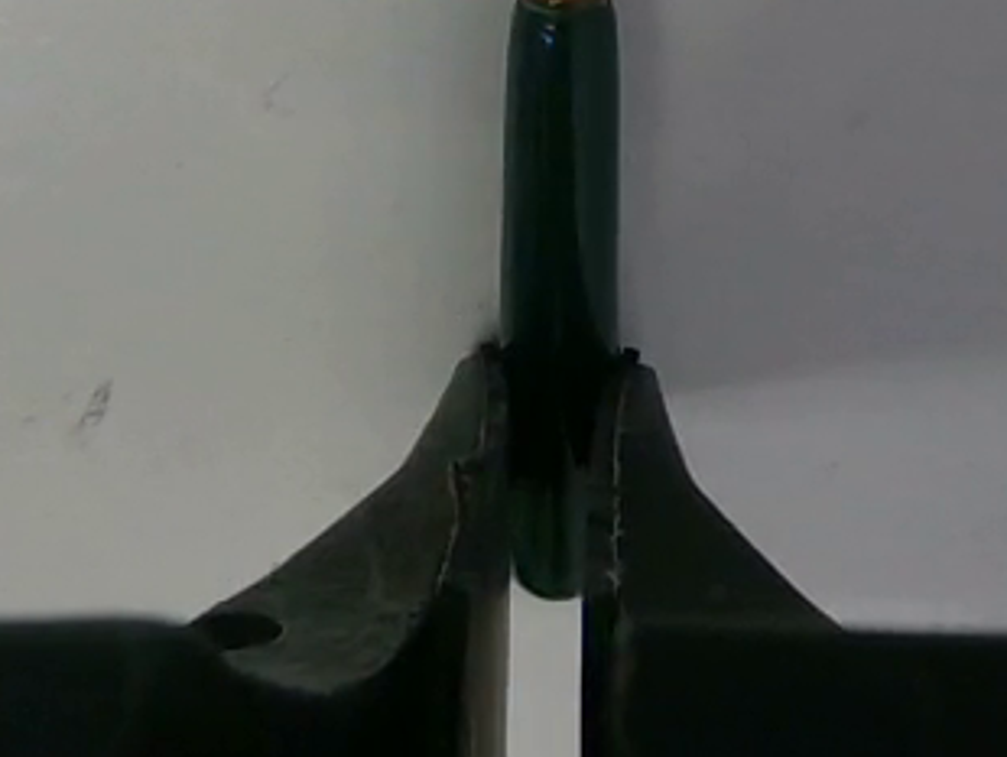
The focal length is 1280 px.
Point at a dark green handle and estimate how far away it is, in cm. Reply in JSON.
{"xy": [563, 43], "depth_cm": 11.9}
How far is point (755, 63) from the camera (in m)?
0.129
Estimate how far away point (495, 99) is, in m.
0.127
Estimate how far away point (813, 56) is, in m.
0.130
